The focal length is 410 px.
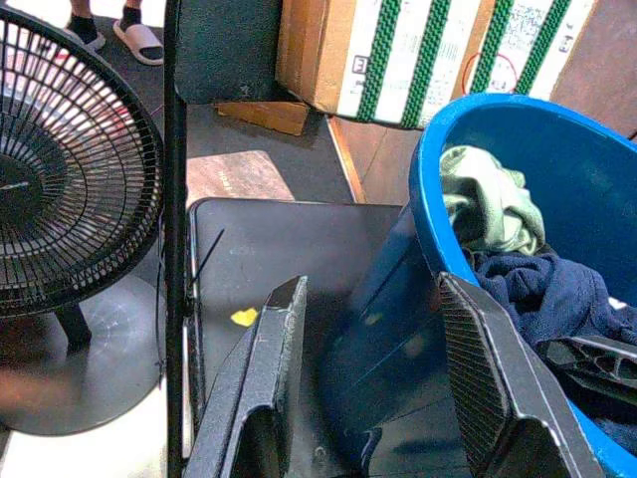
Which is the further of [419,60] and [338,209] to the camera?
[338,209]

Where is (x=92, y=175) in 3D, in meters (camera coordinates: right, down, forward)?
(-0.268, -0.072, 0.452)

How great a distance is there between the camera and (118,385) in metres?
0.734

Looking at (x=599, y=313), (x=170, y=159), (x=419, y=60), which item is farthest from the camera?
(x=170, y=159)

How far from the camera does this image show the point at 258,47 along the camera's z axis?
376 millimetres

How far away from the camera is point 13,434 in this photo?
670mm

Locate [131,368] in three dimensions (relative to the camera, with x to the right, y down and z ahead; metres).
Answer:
(-0.372, 0.249, 0.756)

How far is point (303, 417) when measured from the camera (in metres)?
0.418

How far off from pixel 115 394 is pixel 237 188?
1.899 feet

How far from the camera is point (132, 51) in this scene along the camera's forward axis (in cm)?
129.2

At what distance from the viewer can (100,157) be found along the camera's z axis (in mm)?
447

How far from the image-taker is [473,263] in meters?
0.300

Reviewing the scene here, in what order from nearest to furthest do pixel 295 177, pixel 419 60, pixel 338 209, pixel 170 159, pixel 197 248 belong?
1. pixel 419 60
2. pixel 170 159
3. pixel 197 248
4. pixel 338 209
5. pixel 295 177

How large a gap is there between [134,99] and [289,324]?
44.2 cm

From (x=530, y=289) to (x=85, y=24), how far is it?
1.462m

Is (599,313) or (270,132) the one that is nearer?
(599,313)

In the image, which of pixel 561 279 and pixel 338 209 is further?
pixel 338 209

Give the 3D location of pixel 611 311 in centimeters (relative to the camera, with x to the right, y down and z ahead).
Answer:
(19.2, 4.9, 26.9)

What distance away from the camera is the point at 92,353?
2.463 feet

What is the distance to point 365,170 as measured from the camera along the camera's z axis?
1.207 m

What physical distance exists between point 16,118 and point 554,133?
512 millimetres

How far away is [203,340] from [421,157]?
330 mm

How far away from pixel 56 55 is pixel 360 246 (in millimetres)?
426
